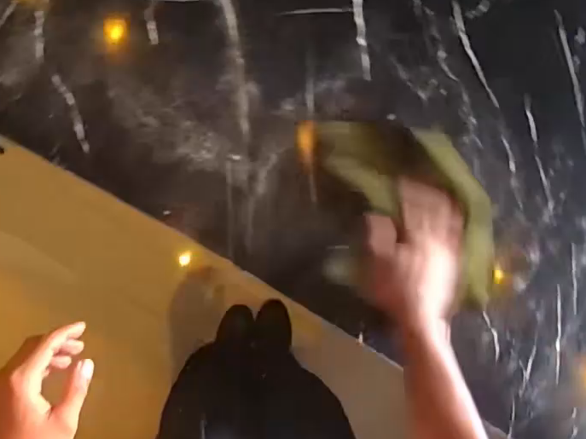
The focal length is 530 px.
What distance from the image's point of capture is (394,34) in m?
0.659

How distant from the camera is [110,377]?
145.9 centimetres

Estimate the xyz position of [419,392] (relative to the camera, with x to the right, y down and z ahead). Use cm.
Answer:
(13.8, 17.3, 51.9)

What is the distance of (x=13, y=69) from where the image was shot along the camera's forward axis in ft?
1.962

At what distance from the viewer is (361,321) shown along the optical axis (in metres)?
0.612

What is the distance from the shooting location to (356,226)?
2.010 feet

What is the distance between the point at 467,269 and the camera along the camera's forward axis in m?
0.629

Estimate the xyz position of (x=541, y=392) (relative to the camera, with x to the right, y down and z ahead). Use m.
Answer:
(0.366, 0.222, 0.660)

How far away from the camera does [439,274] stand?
1.982 feet

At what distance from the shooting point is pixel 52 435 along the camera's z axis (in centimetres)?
36.8

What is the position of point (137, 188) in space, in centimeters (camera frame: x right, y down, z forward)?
(-18.2, -3.9, 60.4)

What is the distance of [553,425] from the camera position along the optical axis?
0.659 m
